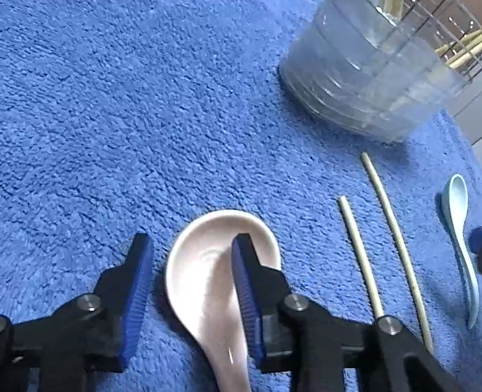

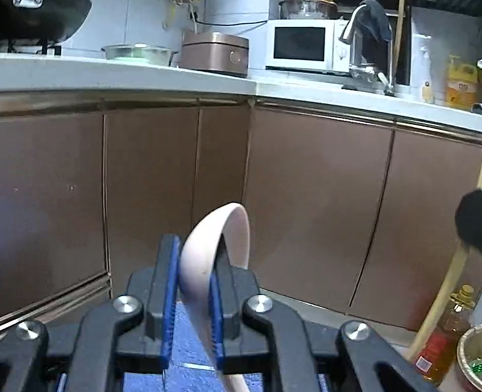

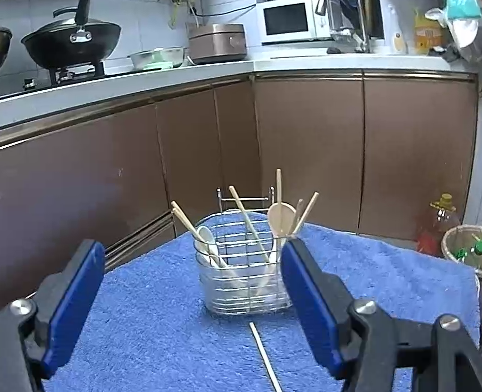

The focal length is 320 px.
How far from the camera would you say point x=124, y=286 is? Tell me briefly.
Depth: 50.6cm.
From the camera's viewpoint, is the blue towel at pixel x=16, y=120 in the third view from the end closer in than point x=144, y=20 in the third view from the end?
yes
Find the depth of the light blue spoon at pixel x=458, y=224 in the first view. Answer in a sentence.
It's 26.1cm away.
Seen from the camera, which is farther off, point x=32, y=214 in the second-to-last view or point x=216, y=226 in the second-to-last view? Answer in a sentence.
My answer is point x=32, y=214 in the second-to-last view.
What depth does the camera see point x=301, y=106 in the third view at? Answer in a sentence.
I'd say 118.8cm.
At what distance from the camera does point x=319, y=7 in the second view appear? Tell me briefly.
131.4cm from the camera.
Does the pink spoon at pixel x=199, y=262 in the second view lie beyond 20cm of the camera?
no
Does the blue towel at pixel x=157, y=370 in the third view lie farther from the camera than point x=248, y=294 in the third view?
no
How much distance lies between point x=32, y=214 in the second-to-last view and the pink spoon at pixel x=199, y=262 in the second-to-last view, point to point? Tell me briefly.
Estimated: 39.3cm.
